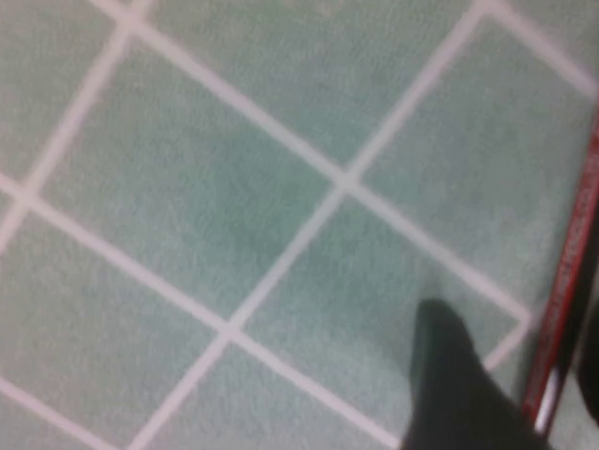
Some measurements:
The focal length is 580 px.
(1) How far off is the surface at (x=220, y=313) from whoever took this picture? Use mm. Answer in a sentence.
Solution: The depth is 129 mm.
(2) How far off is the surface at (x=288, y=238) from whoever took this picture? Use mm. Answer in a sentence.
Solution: The depth is 125 mm.
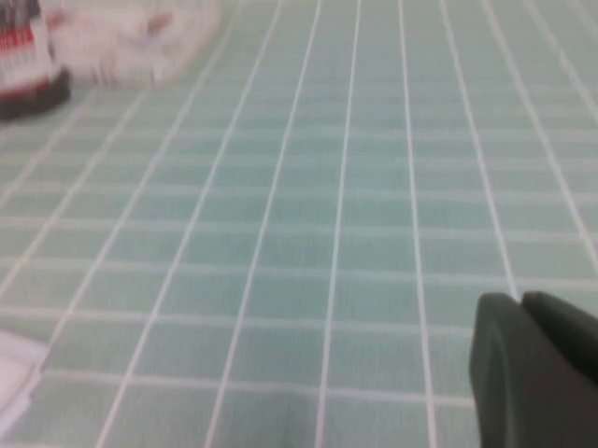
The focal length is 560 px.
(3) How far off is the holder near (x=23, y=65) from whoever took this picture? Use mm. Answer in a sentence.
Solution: The depth is 479 mm.
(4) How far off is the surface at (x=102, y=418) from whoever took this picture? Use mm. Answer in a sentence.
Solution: The depth is 258 mm.
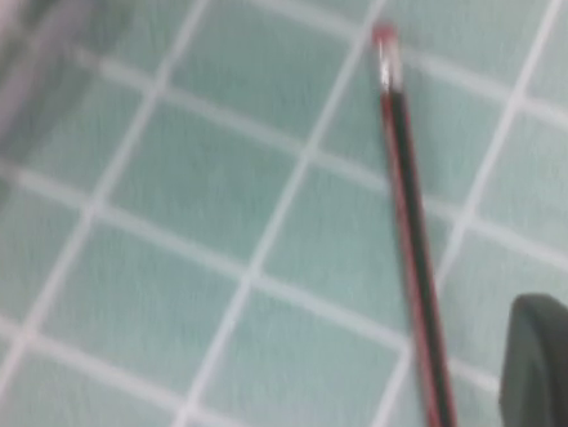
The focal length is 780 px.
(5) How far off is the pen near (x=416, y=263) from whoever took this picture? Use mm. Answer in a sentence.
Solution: The depth is 222 mm.
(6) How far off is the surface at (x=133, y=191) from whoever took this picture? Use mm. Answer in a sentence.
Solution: The depth is 223 mm.
